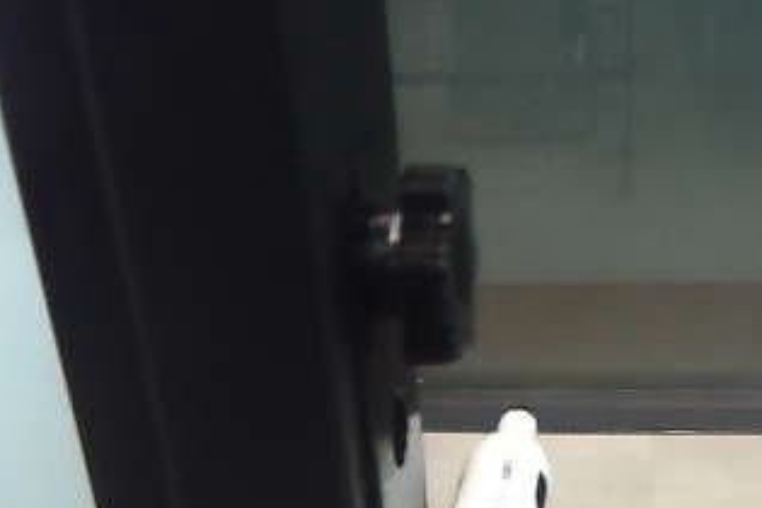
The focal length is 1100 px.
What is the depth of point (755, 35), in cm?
163.3
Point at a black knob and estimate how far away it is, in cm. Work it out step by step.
Position in the image: (419, 257)
Endpoints: (420, 165), (420, 364)
Size in the image = 364 - 165 = 199 px
True size ~ 2.1 cm
Depth = focal length * true size / size in the image = 1100 * 2.1 / 199 = 11.6 cm
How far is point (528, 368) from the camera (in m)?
1.91
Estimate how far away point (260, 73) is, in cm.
9.7
